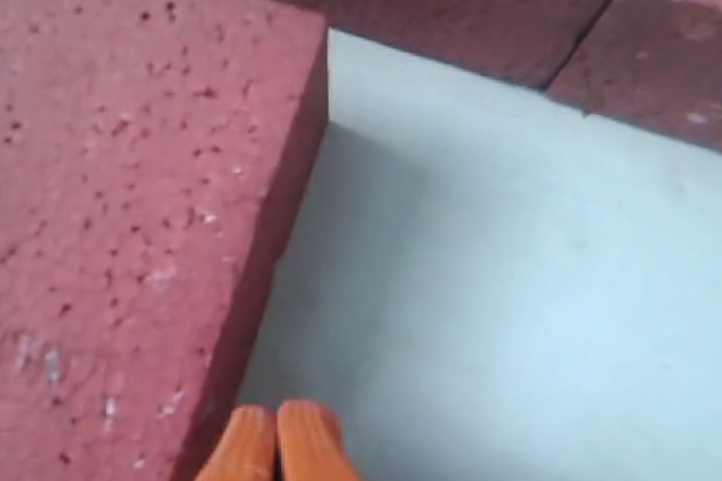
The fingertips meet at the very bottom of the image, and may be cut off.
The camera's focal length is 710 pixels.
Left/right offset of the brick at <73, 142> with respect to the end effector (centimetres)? Left 3.5 centimetres.
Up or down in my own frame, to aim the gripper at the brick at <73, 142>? Up.
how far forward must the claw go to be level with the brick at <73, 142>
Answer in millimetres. 22 millimetres.
